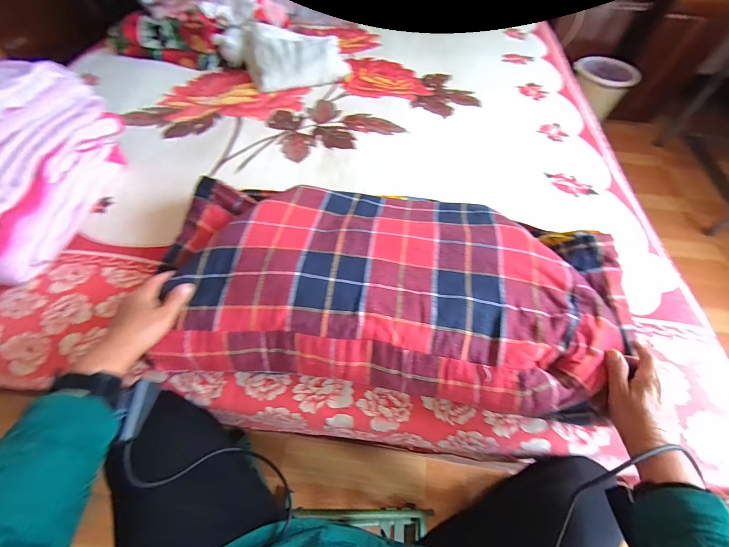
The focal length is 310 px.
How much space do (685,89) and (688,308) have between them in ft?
4.892

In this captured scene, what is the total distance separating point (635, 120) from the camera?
160.7cm

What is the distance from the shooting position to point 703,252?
1243mm

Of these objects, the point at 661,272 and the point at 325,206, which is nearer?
the point at 325,206

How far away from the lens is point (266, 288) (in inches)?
17.47

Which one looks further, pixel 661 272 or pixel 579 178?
pixel 579 178

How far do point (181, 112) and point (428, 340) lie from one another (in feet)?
3.099

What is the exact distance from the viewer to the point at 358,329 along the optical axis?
425mm

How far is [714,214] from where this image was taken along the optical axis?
1200 mm

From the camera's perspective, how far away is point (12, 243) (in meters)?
0.536

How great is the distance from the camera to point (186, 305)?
0.449 metres

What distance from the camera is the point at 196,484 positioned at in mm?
420

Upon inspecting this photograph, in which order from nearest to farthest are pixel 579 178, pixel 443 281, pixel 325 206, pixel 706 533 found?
pixel 706 533, pixel 443 281, pixel 325 206, pixel 579 178

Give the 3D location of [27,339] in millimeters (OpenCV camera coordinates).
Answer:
(-553, 109, 511)

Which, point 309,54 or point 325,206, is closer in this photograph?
point 325,206

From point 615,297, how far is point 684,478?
0.864 feet

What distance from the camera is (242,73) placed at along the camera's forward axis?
105.6 centimetres

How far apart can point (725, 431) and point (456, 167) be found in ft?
2.281

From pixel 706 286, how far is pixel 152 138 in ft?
6.582

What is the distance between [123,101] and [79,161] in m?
0.437

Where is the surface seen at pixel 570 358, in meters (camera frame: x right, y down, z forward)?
(0.282, 0.117, 0.426)

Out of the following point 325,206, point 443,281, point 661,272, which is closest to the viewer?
point 443,281

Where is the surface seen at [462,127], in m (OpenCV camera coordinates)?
(0.284, -0.422, 0.901)
